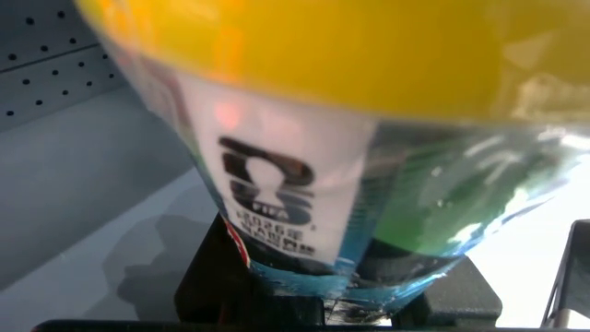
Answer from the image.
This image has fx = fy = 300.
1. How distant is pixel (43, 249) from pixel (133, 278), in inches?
2.8 in
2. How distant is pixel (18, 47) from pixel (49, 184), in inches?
4.8 in
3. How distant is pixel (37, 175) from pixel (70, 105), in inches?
3.6 in
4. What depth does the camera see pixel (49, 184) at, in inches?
10.5 in
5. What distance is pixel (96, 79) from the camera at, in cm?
33.1 cm
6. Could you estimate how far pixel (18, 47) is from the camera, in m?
0.265 m
